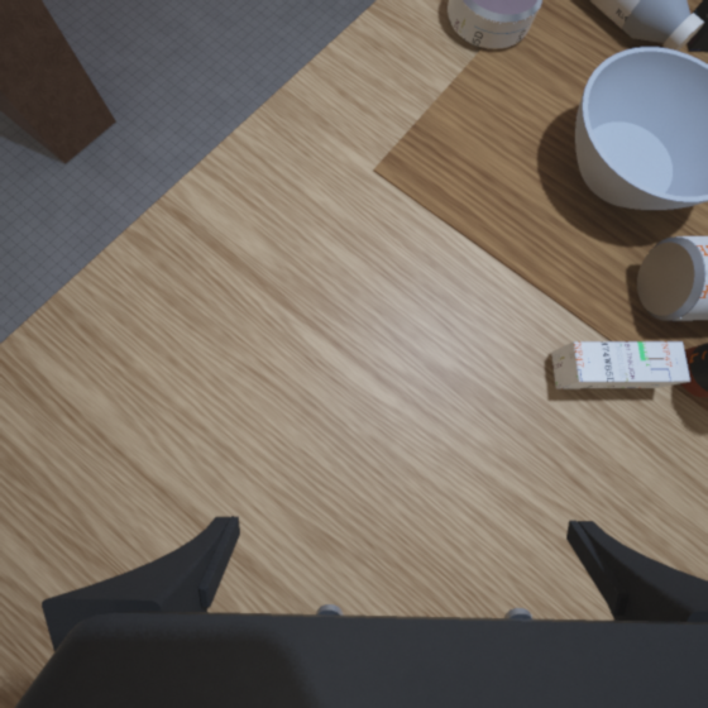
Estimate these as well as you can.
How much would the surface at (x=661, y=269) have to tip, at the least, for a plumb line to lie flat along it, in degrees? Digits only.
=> 0
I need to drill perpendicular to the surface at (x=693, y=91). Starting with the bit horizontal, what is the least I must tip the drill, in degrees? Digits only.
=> 22
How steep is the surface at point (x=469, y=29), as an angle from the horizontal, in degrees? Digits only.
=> 90
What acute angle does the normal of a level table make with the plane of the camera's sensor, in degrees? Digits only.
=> 76
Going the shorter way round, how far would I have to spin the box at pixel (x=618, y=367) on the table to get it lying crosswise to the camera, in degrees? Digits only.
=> 1
